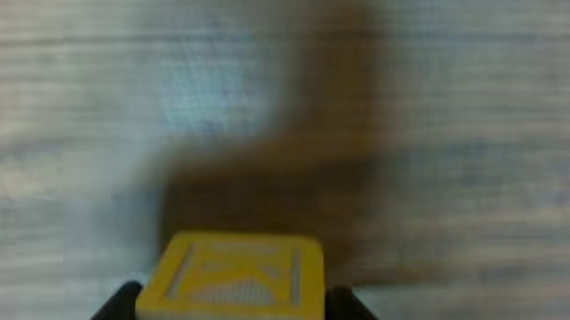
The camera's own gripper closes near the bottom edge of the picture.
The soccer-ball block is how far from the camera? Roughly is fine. approx. 8 centimetres
